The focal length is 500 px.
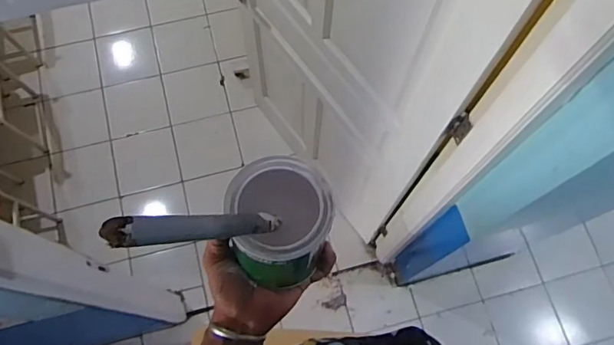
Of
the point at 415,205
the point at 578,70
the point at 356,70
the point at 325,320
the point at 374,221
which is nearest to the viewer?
the point at 578,70

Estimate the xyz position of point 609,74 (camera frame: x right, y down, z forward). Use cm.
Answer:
(42.4, -13.7, 70.4)

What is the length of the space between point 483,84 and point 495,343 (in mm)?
1937

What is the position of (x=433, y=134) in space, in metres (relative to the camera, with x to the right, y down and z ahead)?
(0.301, -0.091, 1.201)

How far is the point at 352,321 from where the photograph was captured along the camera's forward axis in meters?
2.523

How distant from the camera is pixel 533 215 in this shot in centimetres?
245.1

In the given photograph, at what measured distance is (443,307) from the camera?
2.522 meters

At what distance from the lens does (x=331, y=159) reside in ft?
7.150

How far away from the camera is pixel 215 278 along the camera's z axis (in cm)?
54.2

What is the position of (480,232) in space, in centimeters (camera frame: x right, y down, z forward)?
(84.7, 29.4, 245.5)

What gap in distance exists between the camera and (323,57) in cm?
156.8

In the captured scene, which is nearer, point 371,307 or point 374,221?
point 374,221

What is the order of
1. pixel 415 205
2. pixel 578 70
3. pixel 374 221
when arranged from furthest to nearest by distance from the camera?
pixel 374 221
pixel 415 205
pixel 578 70

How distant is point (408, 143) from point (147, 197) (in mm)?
1878

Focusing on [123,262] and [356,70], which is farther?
[123,262]

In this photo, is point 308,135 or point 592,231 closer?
point 308,135

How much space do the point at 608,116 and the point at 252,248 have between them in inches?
22.87

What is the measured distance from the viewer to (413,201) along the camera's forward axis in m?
1.676

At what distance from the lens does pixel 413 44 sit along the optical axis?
106.2cm

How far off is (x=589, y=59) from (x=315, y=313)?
6.739 ft

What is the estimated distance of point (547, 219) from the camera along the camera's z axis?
8.164 feet

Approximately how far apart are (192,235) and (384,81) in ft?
3.376

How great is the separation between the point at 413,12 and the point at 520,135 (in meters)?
0.309
